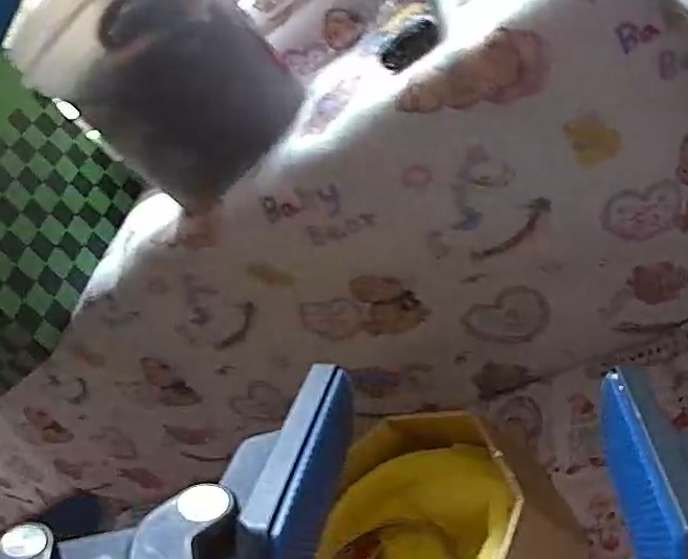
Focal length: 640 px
Input: Which has the lower depth value, the spot at pixel <103, 102> or the spot at pixel <496, 3>?
Output: The spot at pixel <496, 3>
Input: Which has the lower depth value, the spot at pixel <434, 336> or the spot at pixel <632, 110>?
Output: The spot at pixel <632, 110>
Input: Which has the lower depth value, the spot at pixel <464, 547> or the spot at pixel <524, 129>?
Output: The spot at pixel <524, 129>
